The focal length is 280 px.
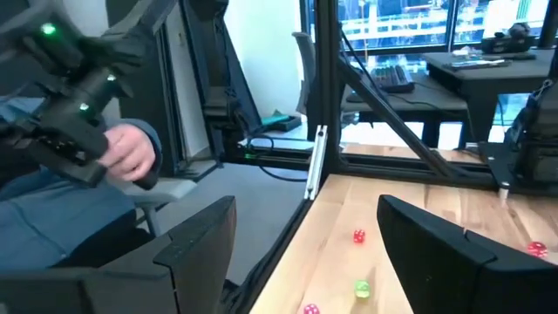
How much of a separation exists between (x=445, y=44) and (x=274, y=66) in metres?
1.81

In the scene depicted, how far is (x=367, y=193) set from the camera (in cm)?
52.3

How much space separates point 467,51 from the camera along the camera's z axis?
1.12 metres

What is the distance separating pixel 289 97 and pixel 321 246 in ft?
10.14

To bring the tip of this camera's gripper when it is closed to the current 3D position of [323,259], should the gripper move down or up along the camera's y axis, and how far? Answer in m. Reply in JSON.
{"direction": "down", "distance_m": 0.120}

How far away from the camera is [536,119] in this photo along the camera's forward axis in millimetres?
427

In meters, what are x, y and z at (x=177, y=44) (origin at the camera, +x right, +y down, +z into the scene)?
(-0.915, -0.952, 2.391)

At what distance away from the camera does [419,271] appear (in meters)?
0.08

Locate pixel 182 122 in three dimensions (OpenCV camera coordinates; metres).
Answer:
(-0.946, -0.315, 2.612)

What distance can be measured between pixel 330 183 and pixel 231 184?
1.79 metres

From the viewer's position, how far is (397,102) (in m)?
0.84

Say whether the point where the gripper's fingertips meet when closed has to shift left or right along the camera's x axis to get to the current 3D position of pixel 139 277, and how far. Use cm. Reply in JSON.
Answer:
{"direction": "left", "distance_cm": 3.5}

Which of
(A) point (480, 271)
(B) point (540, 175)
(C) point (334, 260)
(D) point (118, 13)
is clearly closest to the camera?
(A) point (480, 271)

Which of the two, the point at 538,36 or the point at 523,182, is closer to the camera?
the point at 523,182

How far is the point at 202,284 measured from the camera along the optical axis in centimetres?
7.3

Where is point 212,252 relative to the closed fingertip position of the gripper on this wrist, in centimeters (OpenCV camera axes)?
(-3.1, 0.8, -3.0)

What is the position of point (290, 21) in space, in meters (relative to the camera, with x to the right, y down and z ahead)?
(0.066, -1.455, 3.025)

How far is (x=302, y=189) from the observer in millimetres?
563

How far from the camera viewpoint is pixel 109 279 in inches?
1.57

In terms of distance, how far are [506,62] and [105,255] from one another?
115.1 cm

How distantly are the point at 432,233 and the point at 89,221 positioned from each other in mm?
587

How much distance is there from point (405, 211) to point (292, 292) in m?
0.29

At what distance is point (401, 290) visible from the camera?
0.32 metres

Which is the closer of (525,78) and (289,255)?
(289,255)

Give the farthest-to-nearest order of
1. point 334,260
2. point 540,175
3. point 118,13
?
point 118,13 > point 540,175 > point 334,260

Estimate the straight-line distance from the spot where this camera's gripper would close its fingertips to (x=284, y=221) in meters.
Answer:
0.38

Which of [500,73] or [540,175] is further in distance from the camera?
[500,73]
